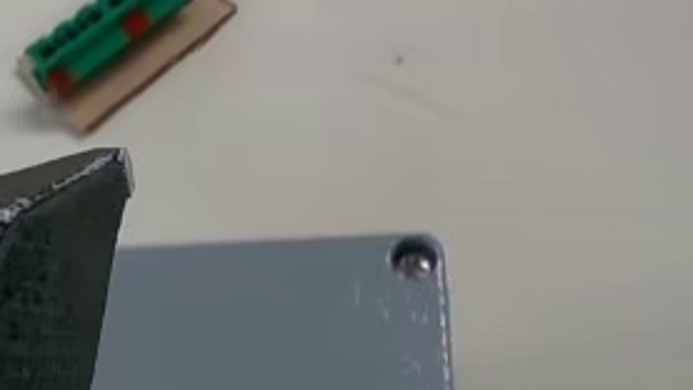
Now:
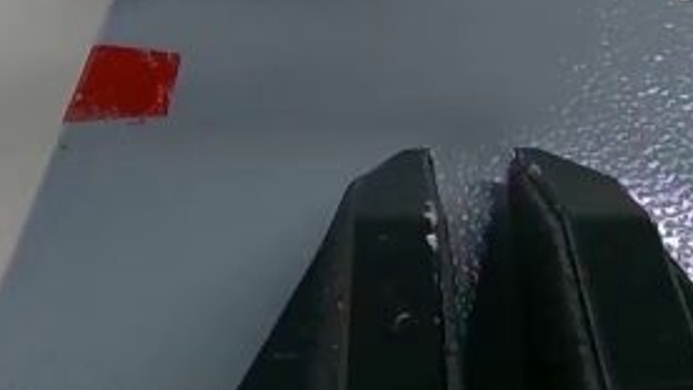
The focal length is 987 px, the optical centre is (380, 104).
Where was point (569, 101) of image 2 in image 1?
[334, 387]
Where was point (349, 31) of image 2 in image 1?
[163, 365]
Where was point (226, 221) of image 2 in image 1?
out of view
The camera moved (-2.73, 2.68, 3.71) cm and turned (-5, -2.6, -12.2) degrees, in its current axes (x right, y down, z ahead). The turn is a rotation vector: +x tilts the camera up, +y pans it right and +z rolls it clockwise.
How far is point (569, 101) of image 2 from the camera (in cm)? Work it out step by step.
Same point in image 1: (334, 387)
Lens distortion: small
Without the rotation = (334, 387) rotated by (5, 2.6, 12.2) degrees = (331, 285)
Disparity in x = 331 - 569 = -238 px
Pixels from centre = 331 - 380 = -49 px
Depth = (focal length * move right - pixels from centre * move ahead) / disparity = (987 * (-2.73) - (-49) * 3.71) / (-238) = (-2694.51 - (-181.79)) / (-238) = -2512.72 / (-238) = 10.6 cm
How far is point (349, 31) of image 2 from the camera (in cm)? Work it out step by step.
Same point in image 1: (163, 365)
Lens distortion: small
Without the rotation = (163, 365) rotated by (5, 2.6, 12.2) degrees = (173, 228)
Disparity in y = 228 - 31 = 197 px
Pixels from centre = 228 - 104 = 124 px
Depth = (focal length * move down - pixels from centre * move ahead) / disparity = (987 * 2.68 - 124 * 3.71) / 197 = (2645.16 - 460.04) / 197 = 2185.12 / 197 = 11.1 cm
